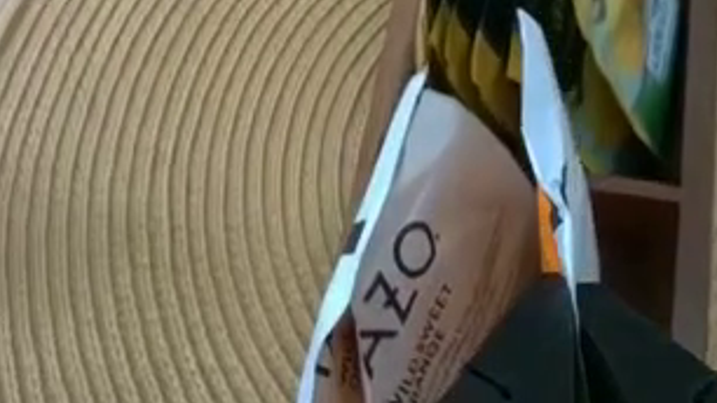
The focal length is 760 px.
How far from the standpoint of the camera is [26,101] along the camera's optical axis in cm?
23.7

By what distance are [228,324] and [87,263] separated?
0.041 meters

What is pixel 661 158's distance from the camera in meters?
0.164

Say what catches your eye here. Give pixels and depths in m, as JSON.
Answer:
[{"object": "white-and-orange square paper tea sachet", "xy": [420, 303], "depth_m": 0.133}]

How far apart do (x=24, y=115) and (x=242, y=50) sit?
62 millimetres

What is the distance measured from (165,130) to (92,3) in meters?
0.048

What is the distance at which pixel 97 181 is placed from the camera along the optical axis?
0.227 meters

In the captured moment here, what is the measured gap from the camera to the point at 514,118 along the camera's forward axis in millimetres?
142

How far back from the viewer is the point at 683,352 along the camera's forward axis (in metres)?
0.076

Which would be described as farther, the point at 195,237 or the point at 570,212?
the point at 195,237

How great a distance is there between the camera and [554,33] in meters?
0.144

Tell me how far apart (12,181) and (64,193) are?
1.4cm

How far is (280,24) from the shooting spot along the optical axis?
9.37 inches

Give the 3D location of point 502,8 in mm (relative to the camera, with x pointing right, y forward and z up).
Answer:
(28, 142, 37)

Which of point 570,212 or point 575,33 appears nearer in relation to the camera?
point 570,212

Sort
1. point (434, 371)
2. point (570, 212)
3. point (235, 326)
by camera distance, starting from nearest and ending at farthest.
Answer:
point (570, 212)
point (434, 371)
point (235, 326)

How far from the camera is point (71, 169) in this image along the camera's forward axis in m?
0.227

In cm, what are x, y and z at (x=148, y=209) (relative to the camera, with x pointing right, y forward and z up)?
(-5.5, 22.2, -0.2)
